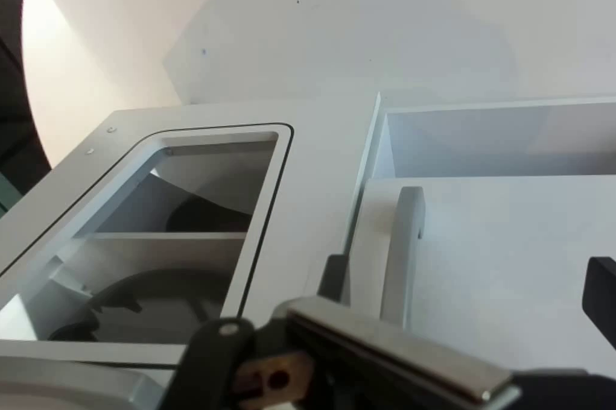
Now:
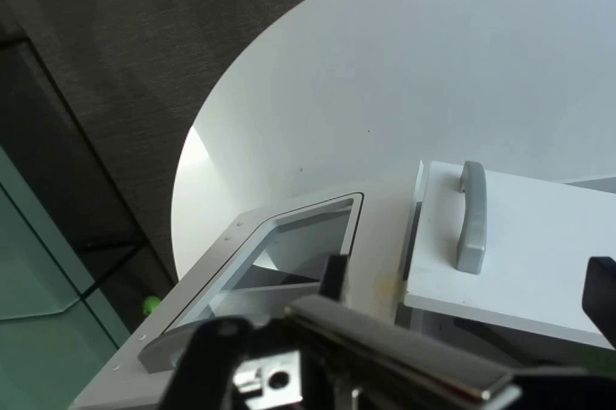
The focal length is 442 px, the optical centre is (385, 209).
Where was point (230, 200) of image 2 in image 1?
[109, 87]
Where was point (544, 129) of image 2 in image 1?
[544, 20]
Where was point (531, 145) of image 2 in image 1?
[522, 42]
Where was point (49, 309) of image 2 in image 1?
out of view
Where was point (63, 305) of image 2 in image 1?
out of view
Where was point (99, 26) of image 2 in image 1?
out of view
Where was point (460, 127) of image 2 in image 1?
[427, 7]
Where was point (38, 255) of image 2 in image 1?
out of view
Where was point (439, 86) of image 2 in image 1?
out of view
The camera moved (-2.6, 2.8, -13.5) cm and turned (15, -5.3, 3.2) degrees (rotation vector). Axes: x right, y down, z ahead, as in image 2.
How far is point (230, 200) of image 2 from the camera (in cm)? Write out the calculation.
Match in image 1: (109, 87)
Lens distortion: small
Without the rotation = (109, 87) rotated by (-15, 5.3, -3.2) degrees = (168, 222)
Shift in x = 168 - 230 = -62 px
Pixels from centre = 168 - 385 = -217 px
Depth = (focal length · move right - pixels from centre · move ahead) / shift = (442 · (-2.6) - (-217) · (-13.5)) / (-62) = (-1149.2 - 2929.5) / (-62) = -4078.7 / (-62) = 65.8 cm
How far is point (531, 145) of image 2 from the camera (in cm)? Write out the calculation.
Match in image 1: (522, 42)
Lens distortion: small
Without the rotation = (522, 42) rotated by (-15, 5.3, -3.2) degrees = (552, 154)
Shift in x = 552 - 531 = 21 px
Pixels from centre = 552 - 385 = 167 px
Depth = (focal length · move right - pixels from centre · move ahead) / shift = (442 · (-2.6) - 167 · (-13.5)) / 21 = (-1149.2 - (-2254.5)) / 21 = 1105.3 / 21 = 52.6 cm
